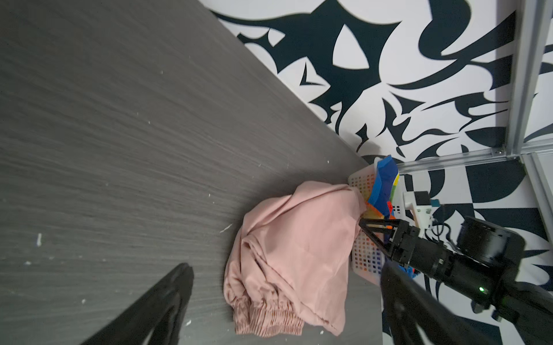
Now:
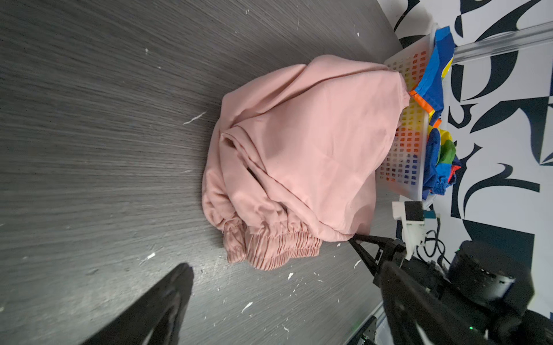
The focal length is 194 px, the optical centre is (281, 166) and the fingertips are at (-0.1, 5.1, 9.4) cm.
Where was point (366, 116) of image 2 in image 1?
[332, 222]
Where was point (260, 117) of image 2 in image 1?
[264, 227]
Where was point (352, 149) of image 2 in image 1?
[323, 245]
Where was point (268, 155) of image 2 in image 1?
[268, 251]
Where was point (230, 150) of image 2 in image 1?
[247, 249]
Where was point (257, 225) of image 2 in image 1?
[258, 300]
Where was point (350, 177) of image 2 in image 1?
[321, 266]
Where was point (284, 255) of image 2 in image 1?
[275, 327]
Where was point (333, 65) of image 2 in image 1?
[308, 193]
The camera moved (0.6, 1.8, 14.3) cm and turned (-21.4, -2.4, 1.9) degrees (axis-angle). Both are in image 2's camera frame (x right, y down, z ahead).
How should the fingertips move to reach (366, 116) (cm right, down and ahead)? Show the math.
Same point in image 1: (332, 222)
Lens distortion: small, but non-square pixels can throw off triangulation
Estimated depth ≈ 27.3 cm
Right of the camera ≈ 11.9 cm
Down from the camera ≈ -6.5 cm
Offset = (right, down, depth) − fingertips = (11.9, -6.5, 27.3) − (-0.1, 5.1, 9.4) = (12.0, -11.6, 17.9) cm
Between the fingers? no
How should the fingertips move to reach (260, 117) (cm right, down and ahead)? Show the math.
Same point in image 1: (264, 227)
Lens distortion: small, but non-square pixels can throw off triangulation
Estimated depth ≈ 19.2 cm
Right of the camera ≈ -2.1 cm
Down from the camera ≈ -4.5 cm
Offset = (right, down, depth) − fingertips = (-2.1, -4.5, 19.2) − (-0.1, 5.1, 9.4) = (-2.0, -9.6, 9.8) cm
Between the fingers? no
